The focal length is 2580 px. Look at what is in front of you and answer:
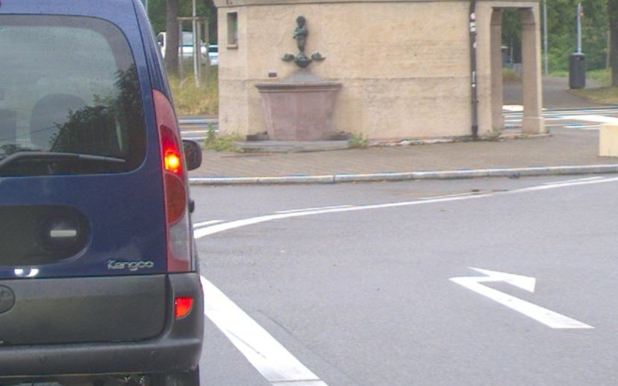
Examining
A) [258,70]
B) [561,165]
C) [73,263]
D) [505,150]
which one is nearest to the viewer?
[73,263]

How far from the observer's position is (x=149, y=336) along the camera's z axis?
30.2 ft

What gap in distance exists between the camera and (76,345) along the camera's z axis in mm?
9145

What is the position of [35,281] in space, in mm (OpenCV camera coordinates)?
(-958, 307, 9087)

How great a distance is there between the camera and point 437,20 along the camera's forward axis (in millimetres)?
38632

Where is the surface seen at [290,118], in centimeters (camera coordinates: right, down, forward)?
(-27, -112, 3911)

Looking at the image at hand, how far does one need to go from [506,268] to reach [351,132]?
1848 cm

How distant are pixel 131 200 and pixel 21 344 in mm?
637

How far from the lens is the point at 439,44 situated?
127ft

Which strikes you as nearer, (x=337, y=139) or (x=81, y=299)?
(x=81, y=299)

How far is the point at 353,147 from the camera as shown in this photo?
38.0 meters

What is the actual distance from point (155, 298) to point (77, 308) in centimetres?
28

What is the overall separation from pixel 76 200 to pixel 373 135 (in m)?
29.4

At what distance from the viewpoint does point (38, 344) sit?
29.8ft

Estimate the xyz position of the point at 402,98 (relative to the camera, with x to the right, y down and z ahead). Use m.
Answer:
(1.39, -1.40, 38.59)

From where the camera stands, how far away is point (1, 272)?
29.7 feet

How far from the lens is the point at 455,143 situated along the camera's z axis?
38435mm

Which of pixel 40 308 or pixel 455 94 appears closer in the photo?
pixel 40 308

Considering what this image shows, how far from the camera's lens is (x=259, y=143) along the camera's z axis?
3878cm

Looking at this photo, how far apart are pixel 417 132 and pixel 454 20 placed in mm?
1763

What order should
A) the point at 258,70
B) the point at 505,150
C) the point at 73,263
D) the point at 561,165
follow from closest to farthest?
the point at 73,263 < the point at 561,165 < the point at 505,150 < the point at 258,70

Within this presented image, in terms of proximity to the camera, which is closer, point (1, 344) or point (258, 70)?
point (1, 344)

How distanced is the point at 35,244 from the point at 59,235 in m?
0.09
